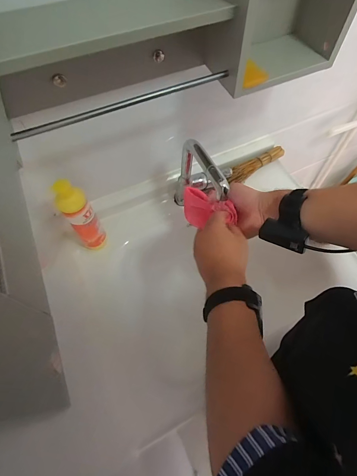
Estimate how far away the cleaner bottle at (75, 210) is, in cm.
59.9
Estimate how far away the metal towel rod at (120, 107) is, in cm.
43.0
